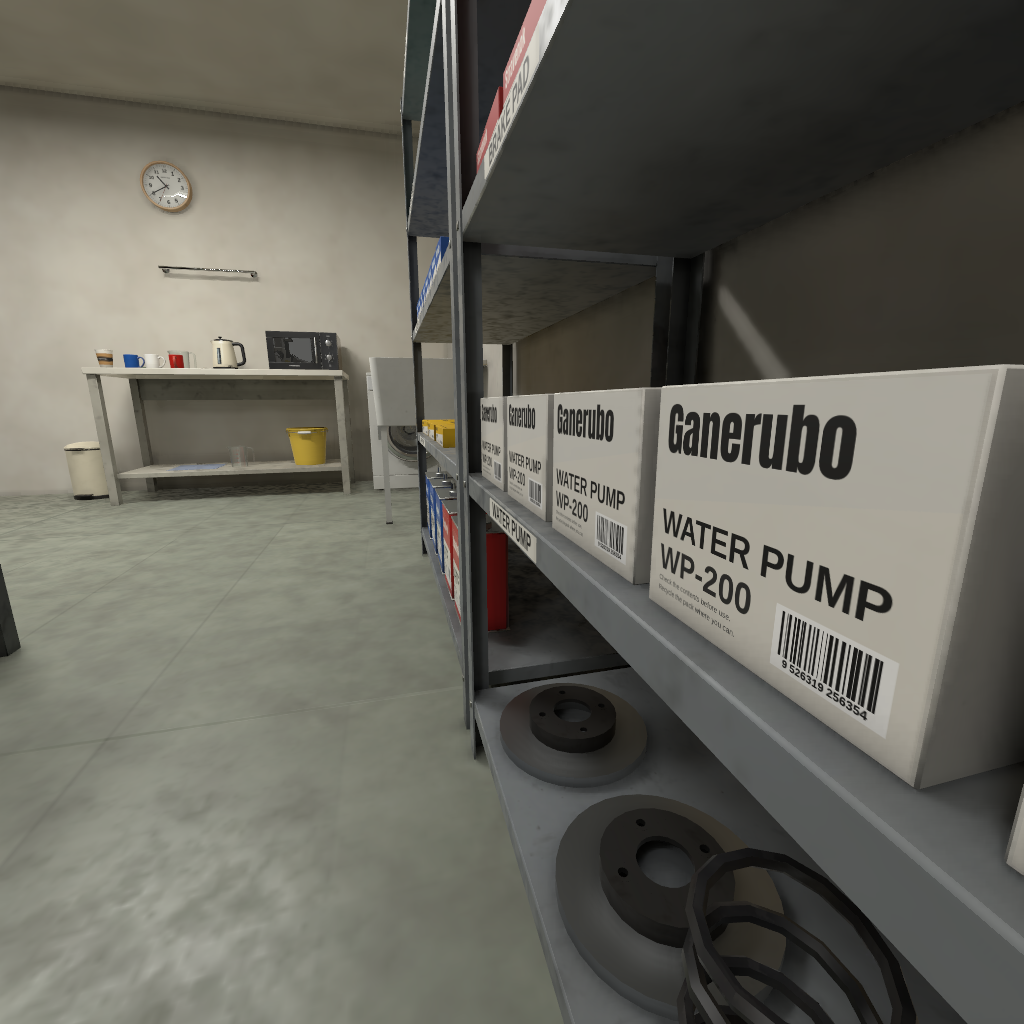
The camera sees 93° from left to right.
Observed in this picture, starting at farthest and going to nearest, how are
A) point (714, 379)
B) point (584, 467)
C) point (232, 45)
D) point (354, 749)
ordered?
point (232, 45), point (354, 749), point (714, 379), point (584, 467)

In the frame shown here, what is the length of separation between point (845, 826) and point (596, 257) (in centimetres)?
87.5

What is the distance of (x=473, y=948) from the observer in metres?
0.577

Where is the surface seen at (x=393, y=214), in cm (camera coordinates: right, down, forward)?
(-91.2, -228.9, 374.0)

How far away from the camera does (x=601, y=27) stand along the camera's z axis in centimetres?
31.4

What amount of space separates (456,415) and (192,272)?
3789 millimetres

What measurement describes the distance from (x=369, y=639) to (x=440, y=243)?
3.311ft

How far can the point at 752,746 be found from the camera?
0.178m

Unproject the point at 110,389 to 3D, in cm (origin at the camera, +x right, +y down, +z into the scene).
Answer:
(-291.1, -88.8, 352.5)

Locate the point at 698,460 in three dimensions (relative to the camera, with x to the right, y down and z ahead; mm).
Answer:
(88, -24, 230)

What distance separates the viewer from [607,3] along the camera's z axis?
0.968ft

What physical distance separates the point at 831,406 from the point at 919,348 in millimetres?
485

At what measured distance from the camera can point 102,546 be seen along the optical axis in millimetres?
2235

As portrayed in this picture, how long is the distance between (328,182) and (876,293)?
163.27 inches

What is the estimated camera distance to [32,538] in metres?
2.377

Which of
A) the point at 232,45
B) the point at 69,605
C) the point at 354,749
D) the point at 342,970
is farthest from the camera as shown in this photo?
the point at 232,45

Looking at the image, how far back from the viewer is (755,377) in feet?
2.384

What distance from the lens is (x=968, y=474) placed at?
0.124 metres

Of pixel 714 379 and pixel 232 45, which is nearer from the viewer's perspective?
pixel 714 379

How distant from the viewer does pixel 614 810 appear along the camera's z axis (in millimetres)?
606

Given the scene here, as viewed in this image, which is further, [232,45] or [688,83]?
[232,45]

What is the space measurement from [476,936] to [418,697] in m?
0.519

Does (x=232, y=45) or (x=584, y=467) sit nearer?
(x=584, y=467)
